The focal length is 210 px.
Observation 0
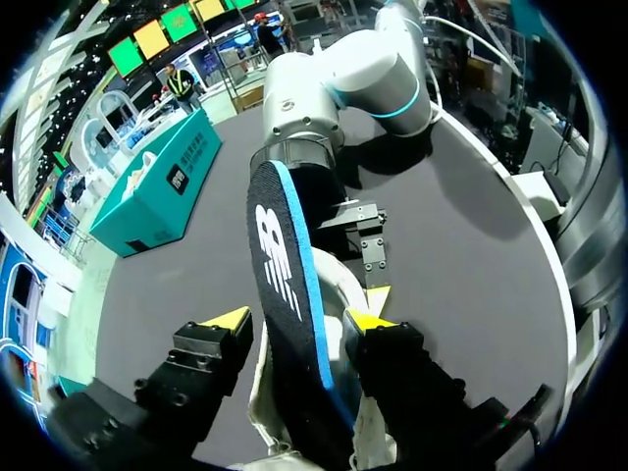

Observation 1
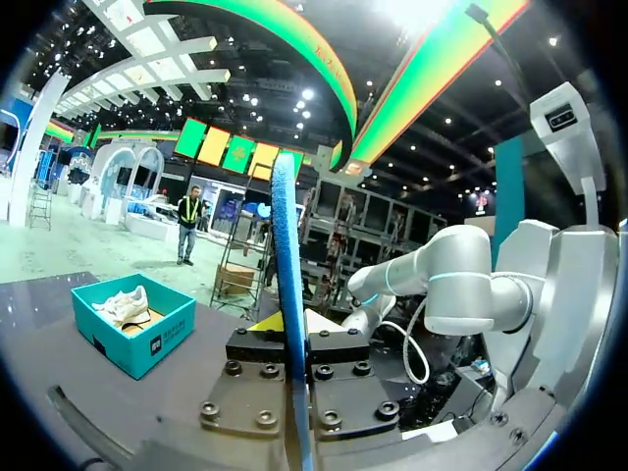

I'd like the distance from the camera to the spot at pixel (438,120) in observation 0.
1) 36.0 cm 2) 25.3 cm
1
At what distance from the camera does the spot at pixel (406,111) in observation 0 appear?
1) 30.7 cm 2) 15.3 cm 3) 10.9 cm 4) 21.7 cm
4
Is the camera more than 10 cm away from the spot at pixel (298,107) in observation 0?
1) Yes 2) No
1
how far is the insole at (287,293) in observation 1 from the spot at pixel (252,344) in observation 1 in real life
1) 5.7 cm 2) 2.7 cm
2
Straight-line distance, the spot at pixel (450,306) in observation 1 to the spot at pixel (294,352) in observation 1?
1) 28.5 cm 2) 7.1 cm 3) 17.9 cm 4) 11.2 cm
1
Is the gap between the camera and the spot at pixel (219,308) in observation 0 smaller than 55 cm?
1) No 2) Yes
2
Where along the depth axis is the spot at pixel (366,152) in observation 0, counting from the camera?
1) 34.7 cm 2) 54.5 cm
1
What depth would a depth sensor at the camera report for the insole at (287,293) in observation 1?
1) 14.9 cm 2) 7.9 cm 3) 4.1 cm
2
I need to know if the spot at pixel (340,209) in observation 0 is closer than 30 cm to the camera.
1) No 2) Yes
2
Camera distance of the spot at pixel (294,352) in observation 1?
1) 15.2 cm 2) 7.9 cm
2
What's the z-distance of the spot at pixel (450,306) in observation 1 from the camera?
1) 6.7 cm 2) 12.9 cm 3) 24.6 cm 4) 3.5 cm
3
